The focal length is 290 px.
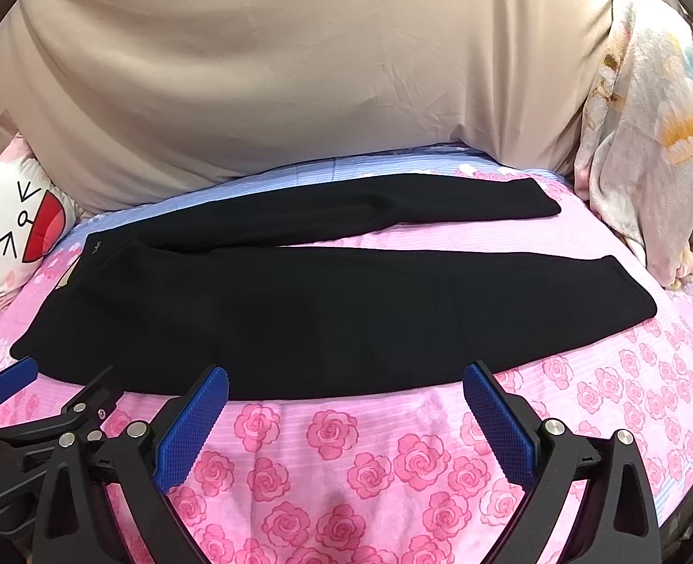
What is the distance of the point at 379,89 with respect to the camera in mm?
387

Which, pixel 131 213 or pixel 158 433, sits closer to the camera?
pixel 158 433

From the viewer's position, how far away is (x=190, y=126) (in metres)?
0.392

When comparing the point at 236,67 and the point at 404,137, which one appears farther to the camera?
the point at 404,137

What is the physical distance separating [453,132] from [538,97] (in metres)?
0.201

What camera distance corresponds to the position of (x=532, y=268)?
268 mm

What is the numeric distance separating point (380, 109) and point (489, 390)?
0.464 m

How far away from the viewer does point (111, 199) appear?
0.502 meters

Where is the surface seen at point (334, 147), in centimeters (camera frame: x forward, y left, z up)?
(49.4, 2.1, 24.5)

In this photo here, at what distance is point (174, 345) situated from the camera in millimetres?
235

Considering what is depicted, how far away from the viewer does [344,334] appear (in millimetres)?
234

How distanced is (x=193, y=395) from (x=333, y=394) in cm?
12.6

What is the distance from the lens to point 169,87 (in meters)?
0.320

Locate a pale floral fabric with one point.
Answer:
(651, 123)

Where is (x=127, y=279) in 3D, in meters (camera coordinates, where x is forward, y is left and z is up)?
(0.305, 0.289, 0.003)

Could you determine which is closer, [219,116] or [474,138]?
[219,116]

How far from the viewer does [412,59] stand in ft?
1.152

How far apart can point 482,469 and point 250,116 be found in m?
0.524
